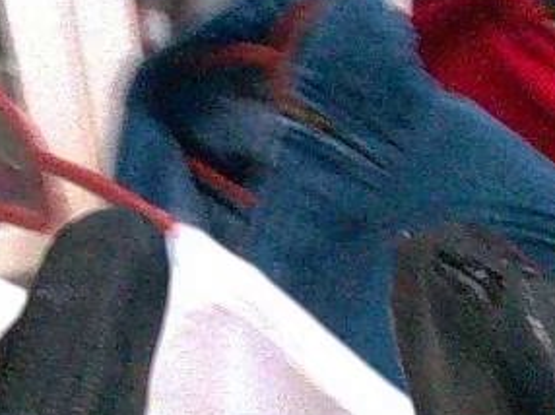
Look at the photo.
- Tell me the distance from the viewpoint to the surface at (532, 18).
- The depth is 29.5 centimeters.
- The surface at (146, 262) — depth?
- 8.7 centimeters.
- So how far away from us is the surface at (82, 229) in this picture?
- Around 8.8 centimeters.
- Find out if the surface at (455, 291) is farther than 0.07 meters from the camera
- Yes
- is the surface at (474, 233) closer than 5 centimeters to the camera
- No
